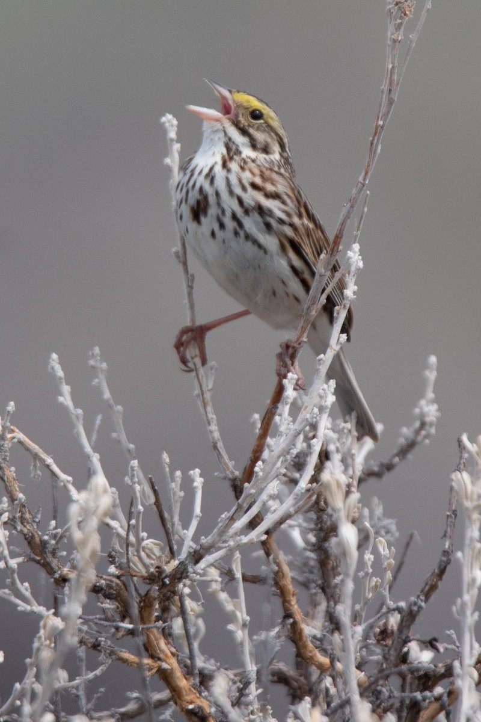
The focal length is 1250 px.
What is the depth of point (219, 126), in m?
0.44
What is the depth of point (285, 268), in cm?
42.3
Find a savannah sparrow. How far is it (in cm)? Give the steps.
Position in the image: (263, 227)
Edge pixels: (210, 83), (361, 435)
Size in the image = sqrt((361 - 210)^2 + (435 - 83)^2) = 383 px
Real size ≈ 13.0 cm
Distance from the camera = focal length * real size / size in the image = 1250 * 13.0 / 383 = 42.4 cm
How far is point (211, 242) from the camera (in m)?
0.41
